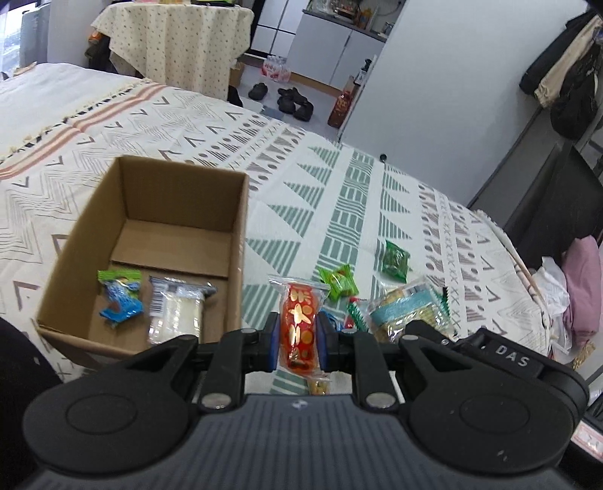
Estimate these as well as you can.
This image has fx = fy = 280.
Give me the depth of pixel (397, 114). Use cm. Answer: That's 133.5cm.
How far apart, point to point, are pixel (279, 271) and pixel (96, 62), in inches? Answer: Approximately 55.0in.
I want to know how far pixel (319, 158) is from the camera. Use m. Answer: Pixel (319, 158) sits about 0.553m away.
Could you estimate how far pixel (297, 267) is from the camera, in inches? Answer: The camera is 13.5in from pixel (297, 267).
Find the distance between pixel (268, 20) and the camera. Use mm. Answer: The depth is 2268mm.
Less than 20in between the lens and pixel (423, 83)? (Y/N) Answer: N
